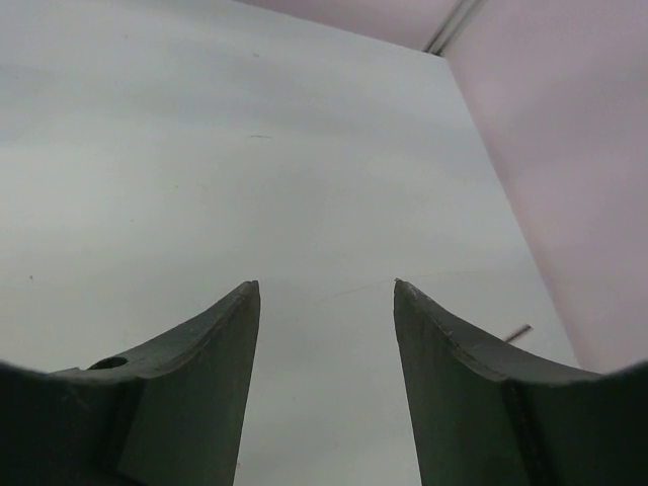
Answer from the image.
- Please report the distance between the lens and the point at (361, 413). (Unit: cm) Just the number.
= 36.8
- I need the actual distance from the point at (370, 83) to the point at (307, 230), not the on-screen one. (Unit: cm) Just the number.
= 29.7
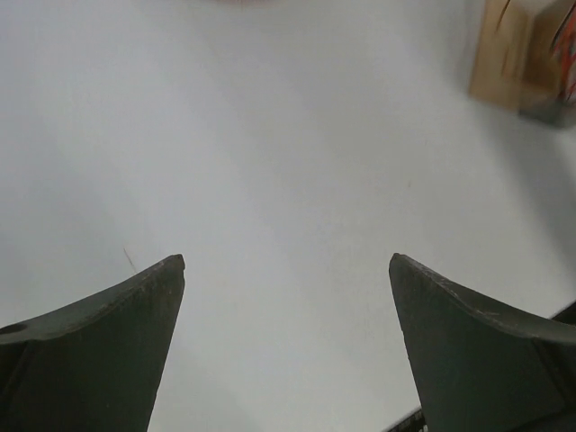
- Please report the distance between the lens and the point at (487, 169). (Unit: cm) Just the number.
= 46.6
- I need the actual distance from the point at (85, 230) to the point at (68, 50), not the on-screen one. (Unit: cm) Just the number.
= 19.3
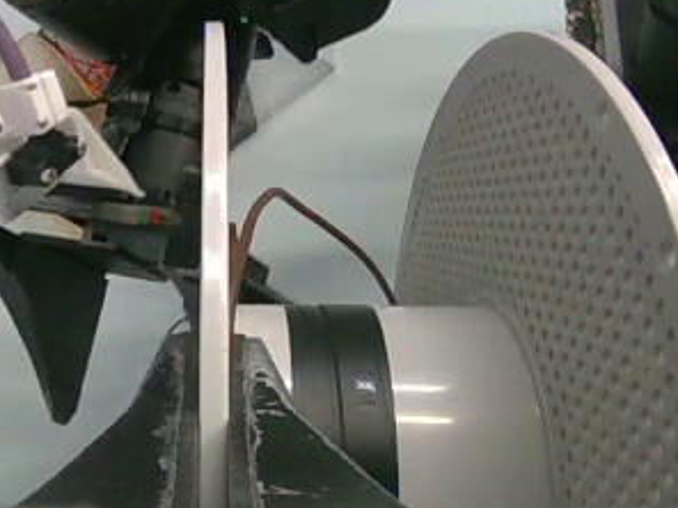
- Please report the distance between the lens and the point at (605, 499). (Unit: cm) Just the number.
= 15.1
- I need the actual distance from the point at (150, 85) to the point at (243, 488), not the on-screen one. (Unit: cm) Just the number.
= 32.2
